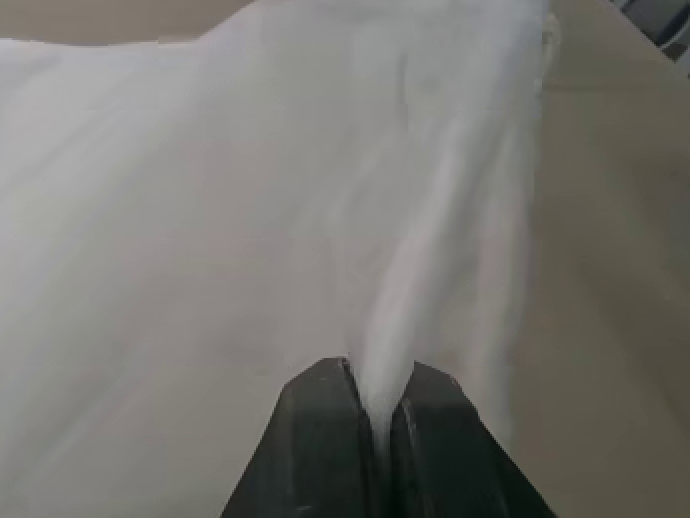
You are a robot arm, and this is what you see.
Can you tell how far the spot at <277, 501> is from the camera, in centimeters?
6.6 centimeters
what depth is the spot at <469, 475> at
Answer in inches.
2.7 inches
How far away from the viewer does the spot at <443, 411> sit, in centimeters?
7.6 centimeters
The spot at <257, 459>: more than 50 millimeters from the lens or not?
yes
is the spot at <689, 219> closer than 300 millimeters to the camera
no
